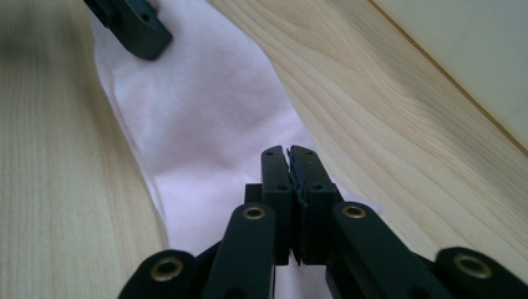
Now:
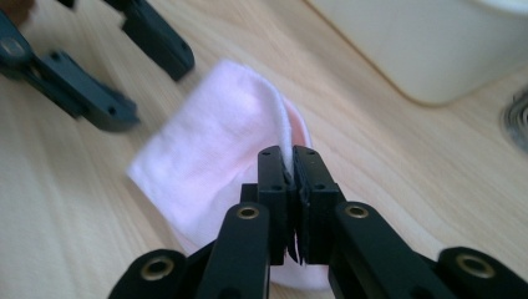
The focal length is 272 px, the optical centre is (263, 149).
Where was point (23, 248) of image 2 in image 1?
out of view
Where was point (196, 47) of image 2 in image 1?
[286, 78]
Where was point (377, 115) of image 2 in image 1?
[508, 190]
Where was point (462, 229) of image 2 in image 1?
out of view
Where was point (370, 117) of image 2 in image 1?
[499, 192]
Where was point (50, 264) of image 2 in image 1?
out of view
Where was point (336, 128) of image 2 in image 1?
[457, 201]
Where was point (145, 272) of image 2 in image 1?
on the gripper
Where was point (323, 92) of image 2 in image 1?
[436, 151]
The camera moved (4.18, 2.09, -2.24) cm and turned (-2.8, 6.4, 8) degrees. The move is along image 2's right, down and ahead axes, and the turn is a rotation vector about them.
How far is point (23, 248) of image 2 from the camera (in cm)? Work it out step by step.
Match in image 1: out of view, so can't triangulate
Depth by eye ≈ 12.7 cm
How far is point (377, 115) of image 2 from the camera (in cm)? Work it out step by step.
Match in image 1: (508, 190)
Lens distortion: small
Corrected for the turn = (508, 190) rotated by (2.8, -6.4, -8) degrees = (459, 144)
Shift in x = 459 − 377 = 82 px
Pixels from centre = 459 − 263 = 196 px
Depth = (focal length × move right − pixels from centre × move ahead) ÷ shift = (272 × 4.18 − 196 × (-2.24)) ÷ 82 = (1136.96 − (-439.04)) ÷ 82 = 1576 ÷ 82 = 19.2 cm
